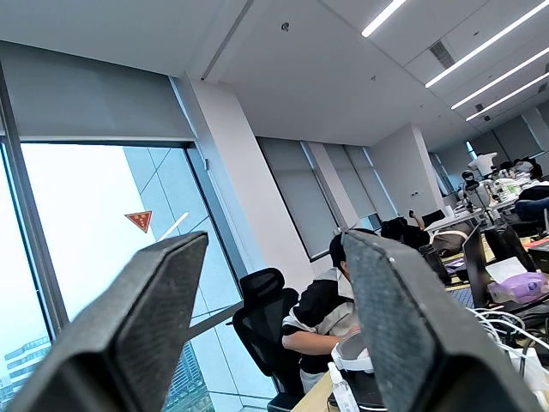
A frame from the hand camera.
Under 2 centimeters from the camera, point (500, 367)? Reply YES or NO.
NO
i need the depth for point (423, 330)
The depth is 5.5 centimeters.
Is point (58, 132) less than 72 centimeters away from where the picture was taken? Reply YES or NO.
NO
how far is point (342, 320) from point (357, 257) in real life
It's about 110.4 centimeters.
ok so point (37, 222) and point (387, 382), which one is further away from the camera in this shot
It's point (37, 222).
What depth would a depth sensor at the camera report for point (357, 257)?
The depth is 8.9 centimeters.
